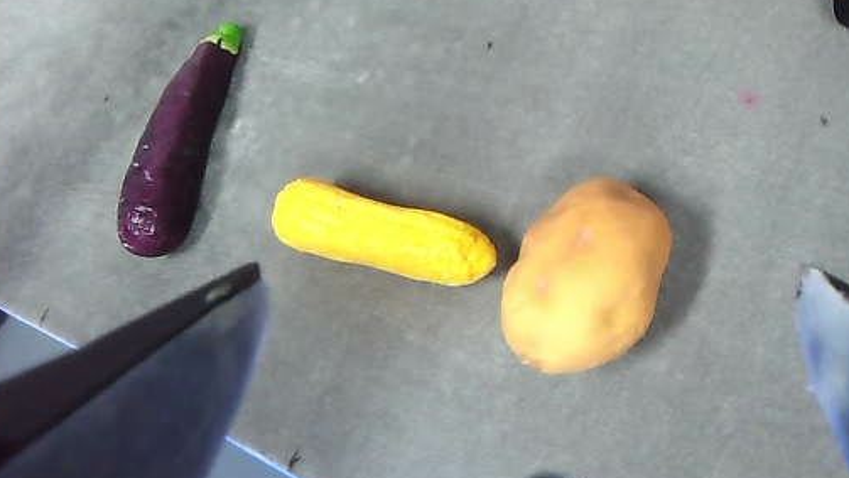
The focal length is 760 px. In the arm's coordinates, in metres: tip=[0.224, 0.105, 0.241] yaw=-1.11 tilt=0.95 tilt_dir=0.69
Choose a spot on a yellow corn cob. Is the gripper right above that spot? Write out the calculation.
Yellow corn cob: pixel (336, 223)
Going straight down, the gripper lands at: (689, 468)
Gap right in the picture ≈ -0.165 m
Gap up in the picture ≈ 0.117 m
Picture right, in the arm's axes = (cos(yaw), sin(yaw)) = (cos(-1.11), sin(-1.11)) = (0.445, -0.896)
Picture up, in the arm's axes = (-sin(yaw), cos(yaw)) = (0.896, 0.445)
Move = gap right × picture right + gap up × picture up = -0.165 × (0.445, -0.896) + 0.117 × (0.896, 0.445) = (0.031, 0.200) m
New position = tip + move = (0.224, 0.105) + (0.031, 0.200) = (0.255, 0.305) m
Length of the move = √(0.031² + 0.200²) = 0.202 m
Lined up (within 0.02 m)? 0.202 ≥ 0.02, so no
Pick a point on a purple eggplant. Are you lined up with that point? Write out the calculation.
Purple eggplant: pixel (162, 181)
Going straight down, the gripper lands at: (689, 468)
Gap right in the picture ≈ -0.290 m
Gap up in the picture ≈ 0.162 m
Picture right, in the arm's axes = (cos(yaw), sin(yaw)) = (cos(-1.11), sin(-1.11)) = (0.445, -0.896)
Picture up, in the arm's axes = (-sin(yaw), cos(yaw)) = (0.896, 0.445)
Move = gap right × picture right + gap up × picture up = -0.290 × (0.445, -0.896) + 0.162 × (0.896, 0.445) = (0.016, 0.332) m
New position = tip + move = (0.224, 0.105) + (0.016, 0.332) = (0.240, 0.437) m
Length of the move = √(0.016² + 0.332²) = 0.332 m
Lined up (within 0.02 m)? 0.332 ≥ 0.02, so no
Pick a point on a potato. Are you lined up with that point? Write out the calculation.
Potato: pixel (583, 282)
Going straight down, the gripper lands at: (689, 468)
Gap right in the picture ≈ -0.030 m
Gap up in the picture ≈ 0.064 m
Picture right, in the arm's axes = (cos(yaw), sin(yaw)) = (cos(-1.11), sin(-1.11)) = (0.445, -0.896)
Picture up, in the arm's axes = (-sin(yaw), cos(yaw)) = (0.896, 0.445)
Move = gap right × picture right + gap up × picture up = -0.030 × (0.445, -0.896) + 0.064 × (0.896, 0.445) = (0.044, 0.055) m
New position = tip + move = (0.224, 0.105) + (0.044, 0.055) = (0.268, 0.160) m
Length of the move = √(0.044² + 0.055²) = 0.070 m
Lined up (within 0.02 m)? 0.070 ≥ 0.02, so no
